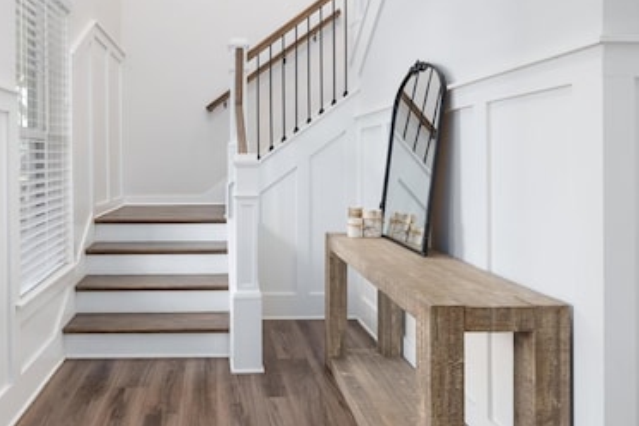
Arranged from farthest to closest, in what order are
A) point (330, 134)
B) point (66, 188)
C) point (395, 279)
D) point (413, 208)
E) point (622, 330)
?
point (330, 134) → point (66, 188) → point (413, 208) → point (395, 279) → point (622, 330)

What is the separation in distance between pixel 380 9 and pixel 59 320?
2.66 m

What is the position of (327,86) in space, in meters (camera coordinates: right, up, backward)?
(0.06, 1.19, -5.46)

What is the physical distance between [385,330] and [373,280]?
1141mm

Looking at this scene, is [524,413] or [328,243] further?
[328,243]

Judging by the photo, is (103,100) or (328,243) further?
(103,100)

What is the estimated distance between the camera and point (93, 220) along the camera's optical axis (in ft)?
13.2

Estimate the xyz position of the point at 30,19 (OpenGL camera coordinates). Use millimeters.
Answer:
(-1546, 1034, -2845)

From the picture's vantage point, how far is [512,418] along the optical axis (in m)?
2.13

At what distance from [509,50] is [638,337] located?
0.97m

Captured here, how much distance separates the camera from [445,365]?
5.80ft

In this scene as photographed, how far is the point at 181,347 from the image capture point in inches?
135

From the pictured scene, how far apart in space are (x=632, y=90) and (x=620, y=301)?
1.81ft

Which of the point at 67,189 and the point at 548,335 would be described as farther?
the point at 67,189

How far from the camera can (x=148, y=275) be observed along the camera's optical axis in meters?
3.89

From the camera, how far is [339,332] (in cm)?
334

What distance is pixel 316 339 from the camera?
153 inches

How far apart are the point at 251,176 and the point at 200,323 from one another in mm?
963

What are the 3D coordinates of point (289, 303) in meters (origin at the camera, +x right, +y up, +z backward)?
(-0.23, -0.65, -4.30)

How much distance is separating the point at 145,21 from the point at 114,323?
3.14 m

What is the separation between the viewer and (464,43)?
7.96ft

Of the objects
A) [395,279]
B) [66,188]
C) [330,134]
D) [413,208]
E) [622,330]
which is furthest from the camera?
[330,134]

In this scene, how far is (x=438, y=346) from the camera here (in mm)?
1759
